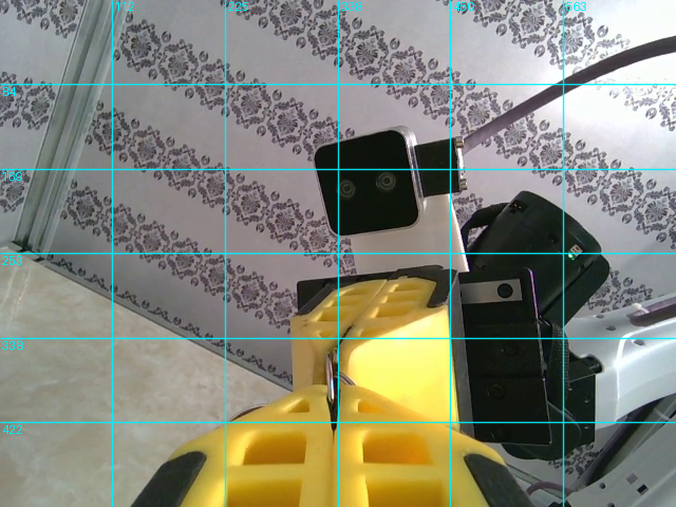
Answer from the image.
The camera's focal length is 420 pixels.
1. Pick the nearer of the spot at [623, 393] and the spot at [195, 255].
spot at [623, 393]
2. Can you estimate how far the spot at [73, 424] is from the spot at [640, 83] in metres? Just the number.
0.79
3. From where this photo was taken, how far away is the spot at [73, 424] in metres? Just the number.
0.40
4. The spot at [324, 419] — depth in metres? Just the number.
0.07
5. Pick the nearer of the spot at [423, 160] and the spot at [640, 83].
spot at [423, 160]
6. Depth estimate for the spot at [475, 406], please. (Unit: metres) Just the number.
0.16
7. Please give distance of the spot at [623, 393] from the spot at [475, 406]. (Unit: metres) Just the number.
0.17
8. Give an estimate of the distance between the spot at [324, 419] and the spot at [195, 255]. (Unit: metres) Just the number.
0.64
